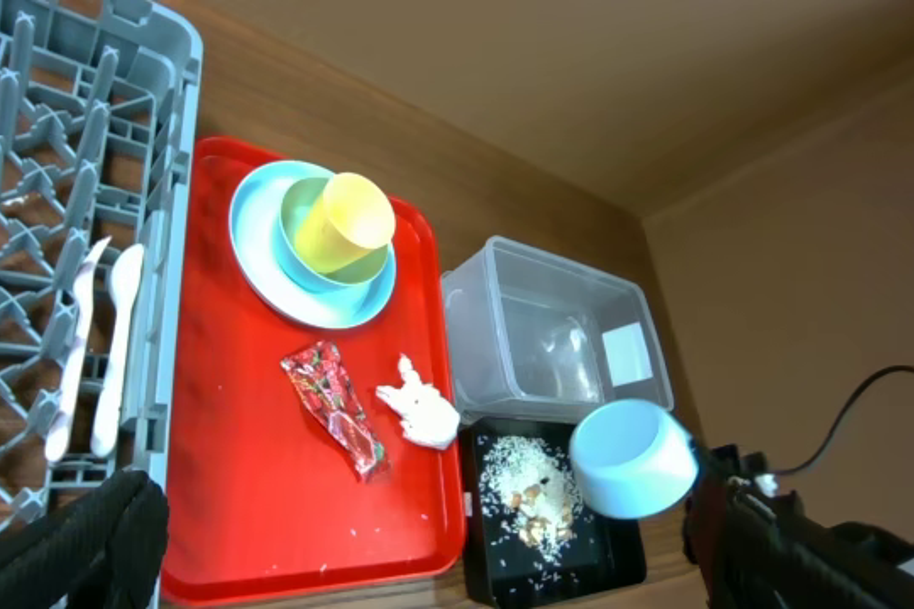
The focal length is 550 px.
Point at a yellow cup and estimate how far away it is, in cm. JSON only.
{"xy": [347, 229], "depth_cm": 48.0}
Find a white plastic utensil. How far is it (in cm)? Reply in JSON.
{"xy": [126, 276], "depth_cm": 39.6}
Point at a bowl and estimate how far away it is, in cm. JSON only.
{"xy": [363, 271], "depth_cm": 53.1}
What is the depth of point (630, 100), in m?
0.799
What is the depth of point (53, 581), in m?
0.069
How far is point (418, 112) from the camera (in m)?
0.767
